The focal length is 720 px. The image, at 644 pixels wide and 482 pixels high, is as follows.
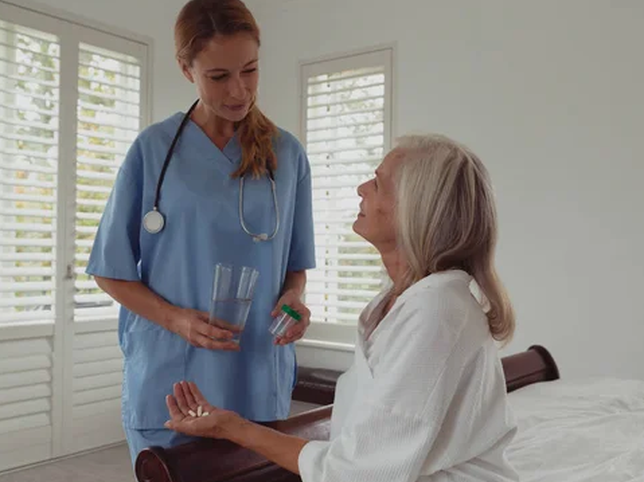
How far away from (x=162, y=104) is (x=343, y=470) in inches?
138

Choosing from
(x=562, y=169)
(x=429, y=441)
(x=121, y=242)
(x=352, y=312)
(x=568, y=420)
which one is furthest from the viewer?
(x=352, y=312)

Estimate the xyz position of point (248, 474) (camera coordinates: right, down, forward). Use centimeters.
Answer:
(-13, 41, 125)

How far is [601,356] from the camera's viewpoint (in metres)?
3.30

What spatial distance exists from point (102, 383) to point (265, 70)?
219cm

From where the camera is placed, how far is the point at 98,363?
3.86 m

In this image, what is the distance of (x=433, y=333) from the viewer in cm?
101

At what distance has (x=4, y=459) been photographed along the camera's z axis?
136 inches

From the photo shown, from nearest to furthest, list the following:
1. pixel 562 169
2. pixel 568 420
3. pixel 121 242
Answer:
pixel 121 242
pixel 568 420
pixel 562 169

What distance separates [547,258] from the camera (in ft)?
11.3

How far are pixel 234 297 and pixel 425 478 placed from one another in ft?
1.56

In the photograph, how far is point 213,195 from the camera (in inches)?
55.3

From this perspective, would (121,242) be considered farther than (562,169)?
No

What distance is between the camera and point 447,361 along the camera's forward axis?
1.00 m

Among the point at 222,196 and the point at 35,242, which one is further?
the point at 35,242

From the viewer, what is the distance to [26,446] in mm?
3545

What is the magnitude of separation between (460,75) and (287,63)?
124 centimetres

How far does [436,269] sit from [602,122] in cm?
250

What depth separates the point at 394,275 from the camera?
1.29m

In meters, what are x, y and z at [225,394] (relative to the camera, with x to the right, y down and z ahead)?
(-0.19, 0.30, 1.41)

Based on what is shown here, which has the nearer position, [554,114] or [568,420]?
[568,420]

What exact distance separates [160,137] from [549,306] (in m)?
2.51

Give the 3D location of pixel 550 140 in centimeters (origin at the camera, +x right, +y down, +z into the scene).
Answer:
(110, -49, 346)
